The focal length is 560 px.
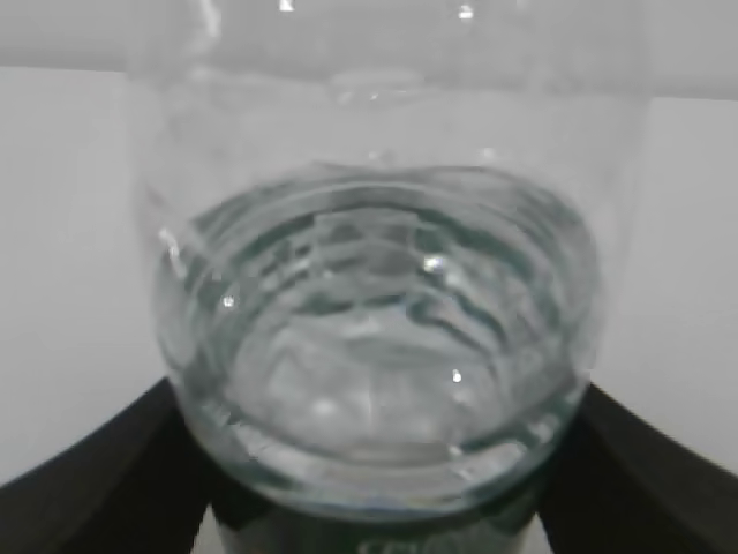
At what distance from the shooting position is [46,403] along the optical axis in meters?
0.17

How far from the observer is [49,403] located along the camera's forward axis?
16.5 cm

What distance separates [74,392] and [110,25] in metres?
0.29

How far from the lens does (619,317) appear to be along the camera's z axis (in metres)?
0.20

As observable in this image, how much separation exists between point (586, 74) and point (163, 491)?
14.36 inches

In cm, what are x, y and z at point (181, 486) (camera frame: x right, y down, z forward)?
(-3.2, 3.9, 9.7)

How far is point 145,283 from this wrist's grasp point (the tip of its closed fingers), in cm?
12.4

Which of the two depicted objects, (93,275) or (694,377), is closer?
(694,377)

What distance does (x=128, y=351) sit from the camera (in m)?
0.18

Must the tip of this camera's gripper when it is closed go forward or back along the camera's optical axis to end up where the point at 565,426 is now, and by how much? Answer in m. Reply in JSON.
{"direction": "back", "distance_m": 0.023}

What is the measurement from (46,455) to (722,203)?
277mm

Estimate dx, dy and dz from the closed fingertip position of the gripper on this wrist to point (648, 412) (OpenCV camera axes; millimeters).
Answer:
(82, 20, 45)

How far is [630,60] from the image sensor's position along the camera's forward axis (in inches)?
14.49

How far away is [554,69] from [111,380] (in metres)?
0.32

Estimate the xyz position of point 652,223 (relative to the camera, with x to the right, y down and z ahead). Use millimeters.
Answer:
(120, -14, 244)

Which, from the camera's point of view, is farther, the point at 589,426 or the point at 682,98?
the point at 682,98

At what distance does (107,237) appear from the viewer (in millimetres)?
229

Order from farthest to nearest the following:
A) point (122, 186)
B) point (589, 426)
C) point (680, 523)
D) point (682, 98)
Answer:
point (682, 98) → point (122, 186) → point (589, 426) → point (680, 523)

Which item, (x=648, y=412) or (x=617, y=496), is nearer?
(x=617, y=496)

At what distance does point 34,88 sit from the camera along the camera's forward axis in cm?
34.2

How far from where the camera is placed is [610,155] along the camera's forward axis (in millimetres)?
297

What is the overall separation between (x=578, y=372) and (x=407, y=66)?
10.06 inches

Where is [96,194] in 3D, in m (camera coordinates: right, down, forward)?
(-0.122, -0.027, 0.254)

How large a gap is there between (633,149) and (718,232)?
7.6 cm

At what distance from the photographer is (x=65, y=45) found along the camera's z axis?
0.38 meters

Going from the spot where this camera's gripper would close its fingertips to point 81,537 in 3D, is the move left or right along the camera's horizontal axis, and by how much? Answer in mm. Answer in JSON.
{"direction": "left", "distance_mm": 31}

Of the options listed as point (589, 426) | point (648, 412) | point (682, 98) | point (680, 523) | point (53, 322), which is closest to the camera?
point (680, 523)
